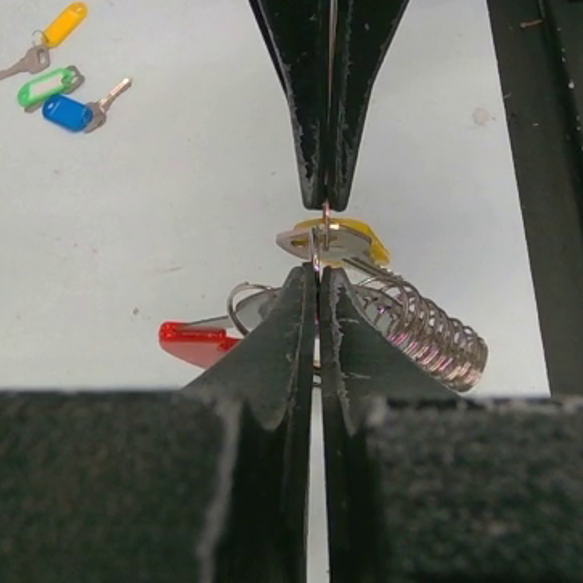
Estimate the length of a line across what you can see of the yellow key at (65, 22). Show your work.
Actual size ≈ 4.7 cm
Endpoints: (44, 44), (84, 4)
Size in pixels = √((84 - 44)² + (44 - 4)²) = 57 px
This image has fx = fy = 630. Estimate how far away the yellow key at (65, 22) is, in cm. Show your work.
Depth = focal length × actual size / size in pixels = 630 × 4.7 / 57 = 51.9 cm
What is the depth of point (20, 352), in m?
0.416
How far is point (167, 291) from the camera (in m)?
0.409
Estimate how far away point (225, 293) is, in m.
0.399
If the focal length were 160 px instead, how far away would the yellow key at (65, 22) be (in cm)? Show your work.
Depth = focal length × actual size / size in pixels = 160 × 4.7 / 57 = 13.2 cm
